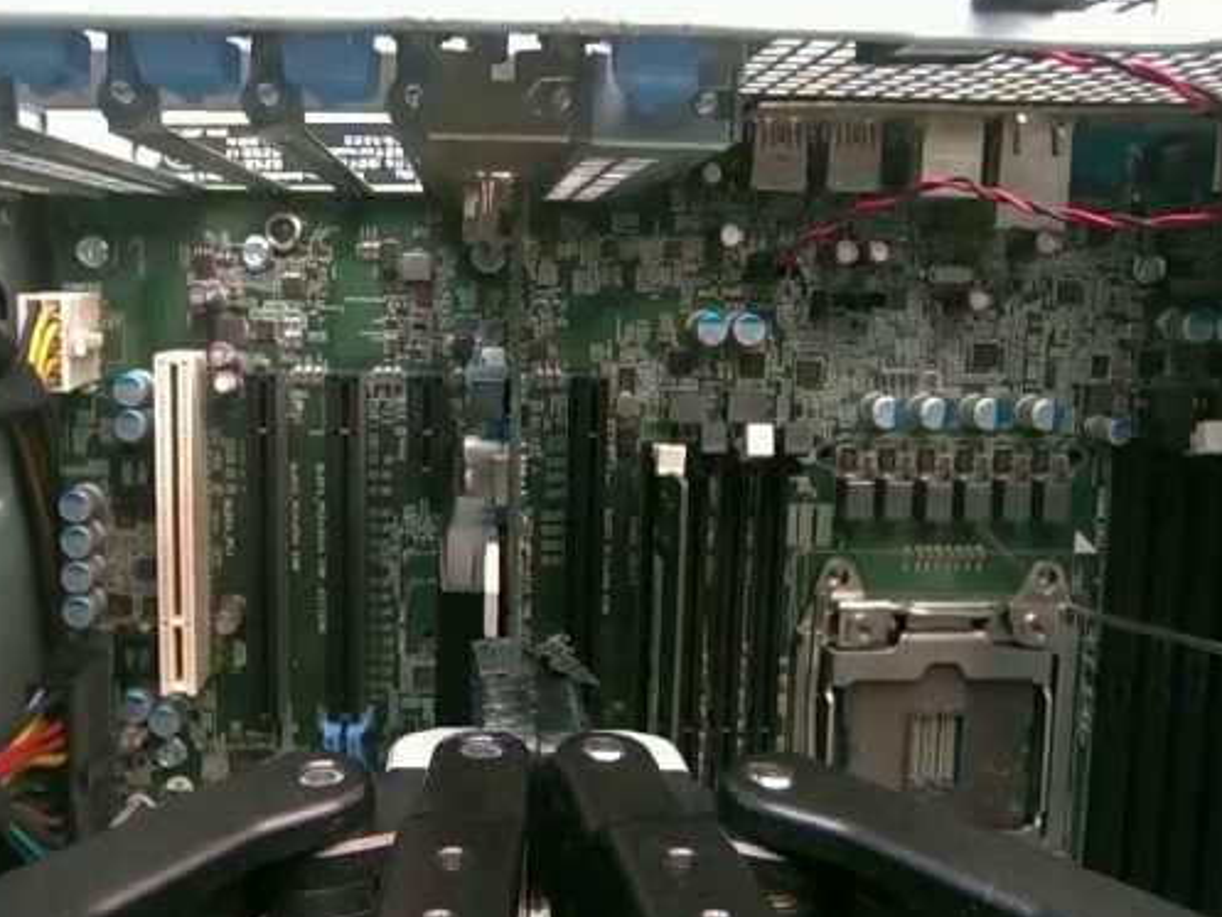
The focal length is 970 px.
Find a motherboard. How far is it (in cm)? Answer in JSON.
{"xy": [790, 480], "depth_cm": 24.8}
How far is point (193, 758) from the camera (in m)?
0.256
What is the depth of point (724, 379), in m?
0.249
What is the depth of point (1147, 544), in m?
0.253
